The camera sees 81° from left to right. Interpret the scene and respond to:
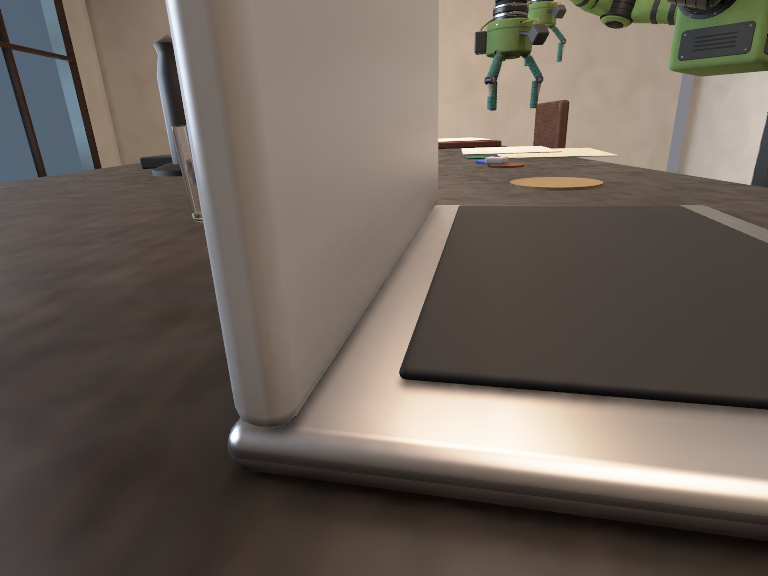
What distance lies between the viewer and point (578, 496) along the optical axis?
94mm

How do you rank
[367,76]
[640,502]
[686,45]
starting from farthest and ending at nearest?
[686,45], [367,76], [640,502]

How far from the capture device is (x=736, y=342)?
136 mm

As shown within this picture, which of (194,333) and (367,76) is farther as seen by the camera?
(194,333)

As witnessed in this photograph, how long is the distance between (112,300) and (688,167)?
20.099ft

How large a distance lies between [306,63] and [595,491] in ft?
0.38

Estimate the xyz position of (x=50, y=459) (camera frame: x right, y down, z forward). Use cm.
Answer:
(-9.2, 4.7, 12.4)

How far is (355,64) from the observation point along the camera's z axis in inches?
5.71

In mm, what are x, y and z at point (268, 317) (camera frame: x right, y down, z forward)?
(-25, 6, 98)

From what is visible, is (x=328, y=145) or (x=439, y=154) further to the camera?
(x=439, y=154)

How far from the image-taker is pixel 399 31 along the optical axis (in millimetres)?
211

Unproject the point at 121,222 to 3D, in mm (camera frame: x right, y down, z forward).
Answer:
(-270, -67, 465)

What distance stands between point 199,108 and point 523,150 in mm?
1331

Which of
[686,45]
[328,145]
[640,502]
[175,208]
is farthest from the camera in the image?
[686,45]

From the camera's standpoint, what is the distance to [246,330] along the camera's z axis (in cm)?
9.8

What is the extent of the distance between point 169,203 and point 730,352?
60.2cm

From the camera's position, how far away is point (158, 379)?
0.534 feet

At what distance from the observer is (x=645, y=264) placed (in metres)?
0.21

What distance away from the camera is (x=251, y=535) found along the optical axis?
9.8 cm

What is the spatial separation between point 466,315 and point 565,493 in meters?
0.07

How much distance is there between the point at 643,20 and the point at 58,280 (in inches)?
61.56

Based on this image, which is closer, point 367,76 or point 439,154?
point 367,76

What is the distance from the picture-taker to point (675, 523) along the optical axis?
92 millimetres
